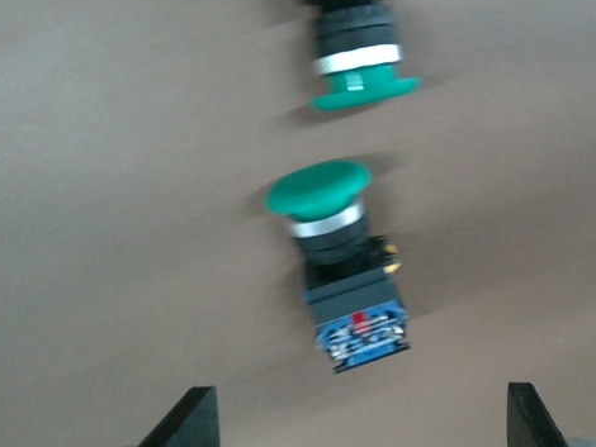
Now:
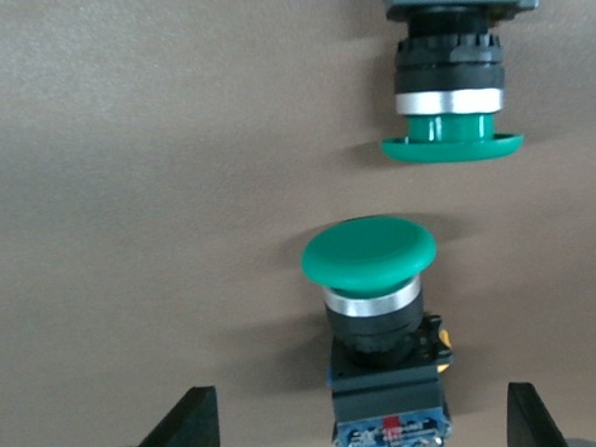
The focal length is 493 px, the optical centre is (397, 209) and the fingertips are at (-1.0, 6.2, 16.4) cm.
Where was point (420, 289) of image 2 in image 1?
[364, 212]
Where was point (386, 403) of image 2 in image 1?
[351, 303]
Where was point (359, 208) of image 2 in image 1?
[307, 158]
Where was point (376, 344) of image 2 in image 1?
[334, 256]
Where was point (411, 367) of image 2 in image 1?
[365, 271]
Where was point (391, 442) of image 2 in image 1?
[362, 334]
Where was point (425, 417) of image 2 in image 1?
[384, 309]
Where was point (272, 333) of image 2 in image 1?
[254, 273]
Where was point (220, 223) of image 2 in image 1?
[196, 189]
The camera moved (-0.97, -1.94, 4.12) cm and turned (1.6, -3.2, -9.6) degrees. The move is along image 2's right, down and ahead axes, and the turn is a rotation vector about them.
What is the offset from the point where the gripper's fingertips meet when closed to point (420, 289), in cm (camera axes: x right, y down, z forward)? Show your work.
In image 1: (364, 212)
Lens distortion: small
With the camera's turn undone = (364, 212) rotated by (-1.6, 3.2, 9.6) degrees = (390, 222)
Parallax in y = 222 - 289 = -67 px
Pixels from centre = 222 - 209 = 13 px
Depth = (focal length * move down - pixels from centre * move ahead) / parallax = (493 * (-1.94) - 13 * 4.12) / (-67) = (-956.42 - 53.56) / (-67) = -1009.98 / (-67) = 15.1 cm
Right of the camera = (x - centre x) * depth / focal length = (420 - 397) * 15.1 / 493 = 0.7 cm
Down from the camera = (y - centre y) * depth / focal length = (289 - 209) * 15.1 / 493 = 2.5 cm
From the fingertips = (right, down, depth) - fingertips = (0.7, 2.5, 15.1) - (-1.0, 6.2, 16.4) = (1.7, -3.7, -1.3) cm
If I closed now, would that point be between the fingertips? no
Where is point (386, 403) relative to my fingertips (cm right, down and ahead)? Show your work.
In image 1: (351, 303)
Lens distortion: small
With the camera's turn undone = (351, 303) rotated by (-1.6, 3.2, 9.6) degrees = (362, 310)
Parallax in y = 310 - 403 = -93 px
Pixels from centre = 310 - 209 = 101 px
Depth = (focal length * move down - pixels from centre * move ahead) / parallax = (493 * (-1.94) - 101 * 4.12) / (-93) = (-956.42 - 416.12) / (-93) = -1372.54 / (-93) = 14.8 cm
Right of the camera = (x - centre x) * depth / focal length = (386 - 397) * 14.8 / 493 = -0.3 cm
Down from the camera = (y - centre y) * depth / focal length = (403 - 209) * 14.8 / 493 = 5.8 cm
From the fingertips = (right, down, depth) - fingertips = (-0.3, 5.8, 14.8) - (-1.0, 6.2, 16.4) = (0.7, -0.4, -1.6) cm
If I closed now, would that point be between the fingertips? yes
